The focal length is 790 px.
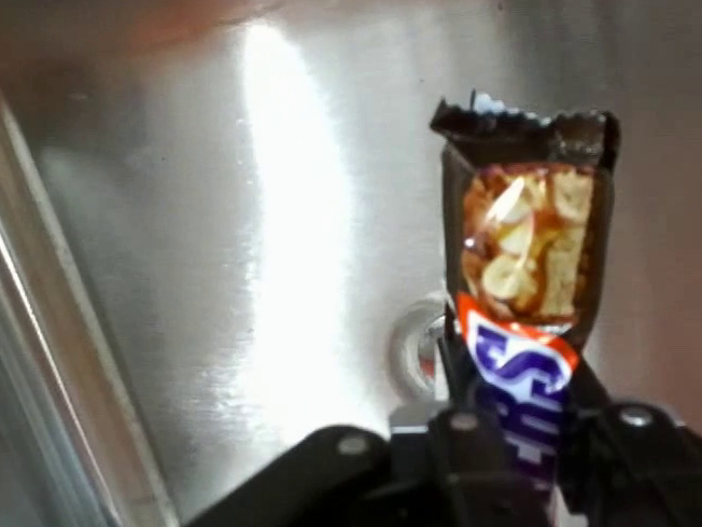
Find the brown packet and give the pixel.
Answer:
(530,233)

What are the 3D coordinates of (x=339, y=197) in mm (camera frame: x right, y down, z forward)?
(-4, -25, 310)

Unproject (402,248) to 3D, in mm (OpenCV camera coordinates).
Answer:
(20, -6, 310)

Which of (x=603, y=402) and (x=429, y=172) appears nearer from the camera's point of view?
(x=603, y=402)

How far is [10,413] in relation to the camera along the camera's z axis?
1.125 feet

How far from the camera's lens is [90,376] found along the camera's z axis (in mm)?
355

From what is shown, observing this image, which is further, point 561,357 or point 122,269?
point 122,269

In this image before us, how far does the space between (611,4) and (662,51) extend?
2.2cm

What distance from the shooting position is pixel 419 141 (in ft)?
0.96

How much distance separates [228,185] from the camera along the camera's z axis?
321 mm

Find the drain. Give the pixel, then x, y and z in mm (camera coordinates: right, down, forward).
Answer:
[410, 350], at (25, 36, 324)

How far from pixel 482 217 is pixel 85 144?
227mm

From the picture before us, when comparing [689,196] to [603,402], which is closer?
[603,402]

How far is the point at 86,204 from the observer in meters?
0.33

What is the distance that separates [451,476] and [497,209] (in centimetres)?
5.5

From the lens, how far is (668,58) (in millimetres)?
257

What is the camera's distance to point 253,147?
31.3 centimetres

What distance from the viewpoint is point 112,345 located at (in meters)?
0.36

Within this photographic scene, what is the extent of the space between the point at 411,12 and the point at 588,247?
161mm
